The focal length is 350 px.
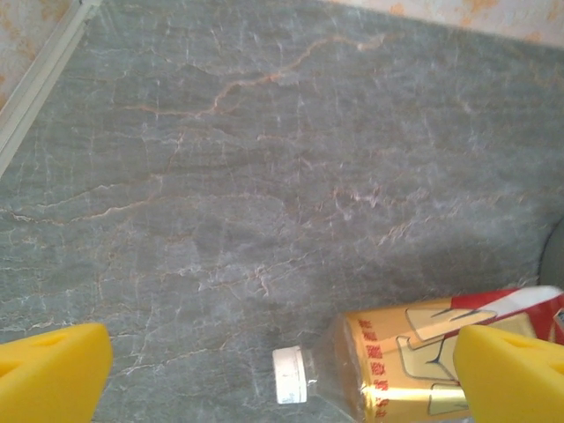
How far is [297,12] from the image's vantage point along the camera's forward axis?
35.3 cm

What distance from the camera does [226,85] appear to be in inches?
12.47

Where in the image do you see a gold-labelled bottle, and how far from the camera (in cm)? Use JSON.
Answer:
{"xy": [414, 361], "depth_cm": 18.1}

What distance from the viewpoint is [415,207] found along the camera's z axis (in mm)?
282

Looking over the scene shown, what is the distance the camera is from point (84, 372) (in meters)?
0.082

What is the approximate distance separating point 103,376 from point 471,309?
0.627 ft

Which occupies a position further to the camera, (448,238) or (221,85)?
(221,85)

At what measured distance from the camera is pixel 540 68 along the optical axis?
341 mm

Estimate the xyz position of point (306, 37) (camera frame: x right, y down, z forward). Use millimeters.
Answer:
(28, -173, 342)

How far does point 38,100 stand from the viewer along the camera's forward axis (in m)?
0.305

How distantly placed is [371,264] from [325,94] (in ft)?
0.525

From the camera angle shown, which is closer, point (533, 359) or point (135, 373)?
point (533, 359)

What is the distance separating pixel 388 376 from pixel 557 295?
0.117 metres

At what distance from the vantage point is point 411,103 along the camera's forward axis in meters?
0.319

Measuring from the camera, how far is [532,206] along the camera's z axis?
28.7 centimetres

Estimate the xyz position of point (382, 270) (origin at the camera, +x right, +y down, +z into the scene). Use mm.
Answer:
(79, 44, 262)

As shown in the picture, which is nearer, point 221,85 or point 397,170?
point 397,170

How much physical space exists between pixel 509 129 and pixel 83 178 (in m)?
0.374
